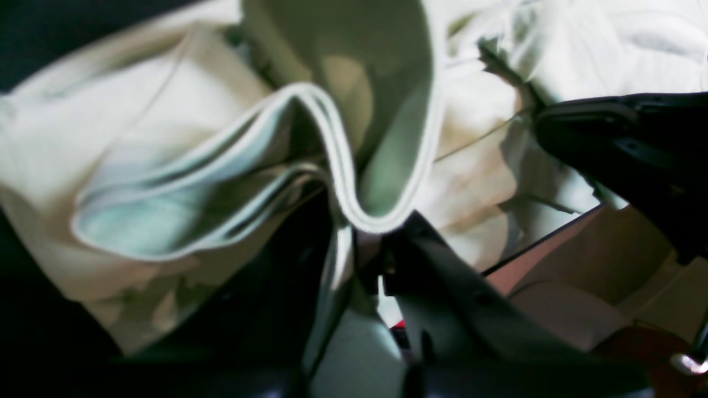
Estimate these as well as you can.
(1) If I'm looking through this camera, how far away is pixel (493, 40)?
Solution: 6.3 in
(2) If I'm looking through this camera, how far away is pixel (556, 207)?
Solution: 8.3 in
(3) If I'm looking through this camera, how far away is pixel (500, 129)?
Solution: 7.3 in
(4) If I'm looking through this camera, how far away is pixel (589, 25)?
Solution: 6.7 in
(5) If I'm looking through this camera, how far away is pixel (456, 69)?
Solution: 6.4 in
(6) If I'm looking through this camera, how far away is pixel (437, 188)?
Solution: 7.2 in
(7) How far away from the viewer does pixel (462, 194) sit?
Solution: 7.5 in
